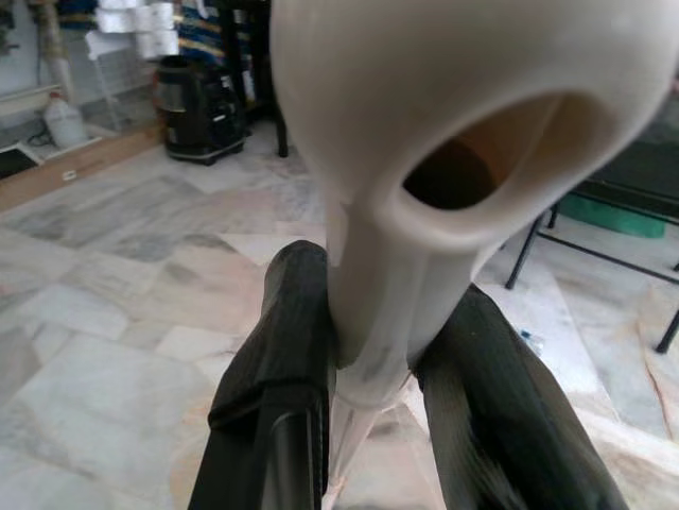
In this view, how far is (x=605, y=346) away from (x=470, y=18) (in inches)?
49.89

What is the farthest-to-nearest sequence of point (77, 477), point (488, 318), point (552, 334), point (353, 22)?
point (552, 334) → point (77, 477) → point (488, 318) → point (353, 22)

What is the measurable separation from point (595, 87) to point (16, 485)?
3.718 feet

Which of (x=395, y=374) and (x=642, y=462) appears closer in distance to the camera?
(x=395, y=374)

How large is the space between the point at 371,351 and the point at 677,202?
1.119 meters

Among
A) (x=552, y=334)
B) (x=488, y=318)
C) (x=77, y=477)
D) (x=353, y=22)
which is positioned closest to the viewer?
(x=353, y=22)

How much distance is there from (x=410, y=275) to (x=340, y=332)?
0.071ft

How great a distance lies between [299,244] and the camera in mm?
113

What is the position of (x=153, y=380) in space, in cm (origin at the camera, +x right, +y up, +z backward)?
(-44.0, -30.3, -99.4)

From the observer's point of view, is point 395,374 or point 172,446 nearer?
point 395,374

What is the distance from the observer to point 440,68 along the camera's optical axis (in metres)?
0.048

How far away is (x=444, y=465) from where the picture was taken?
6.5cm

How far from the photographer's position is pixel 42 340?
3.577 feet

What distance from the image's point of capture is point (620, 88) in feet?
0.165

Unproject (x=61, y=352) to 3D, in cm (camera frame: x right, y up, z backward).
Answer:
(-70.0, -25.2, -106.0)

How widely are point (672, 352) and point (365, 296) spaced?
4.427 feet

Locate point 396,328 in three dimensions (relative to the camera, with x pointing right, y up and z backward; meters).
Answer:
(0.009, -0.012, -0.067)

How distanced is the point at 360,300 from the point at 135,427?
1025mm

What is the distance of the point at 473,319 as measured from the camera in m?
0.068

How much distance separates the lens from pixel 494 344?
6.3 centimetres

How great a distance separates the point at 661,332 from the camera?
1.133 metres

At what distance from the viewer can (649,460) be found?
0.868 meters

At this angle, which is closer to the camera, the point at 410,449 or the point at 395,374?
the point at 395,374
